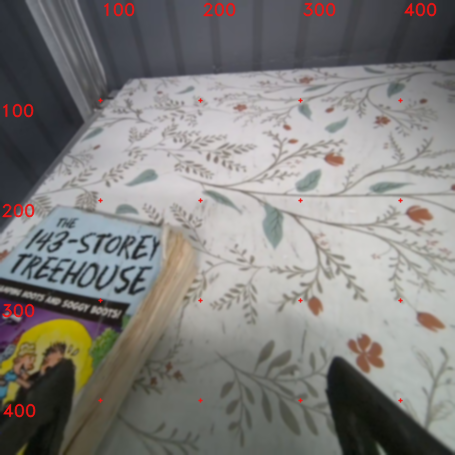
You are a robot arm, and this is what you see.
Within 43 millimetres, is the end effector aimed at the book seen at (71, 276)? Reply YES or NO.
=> NO
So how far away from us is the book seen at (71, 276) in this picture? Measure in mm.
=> ~158 millimetres
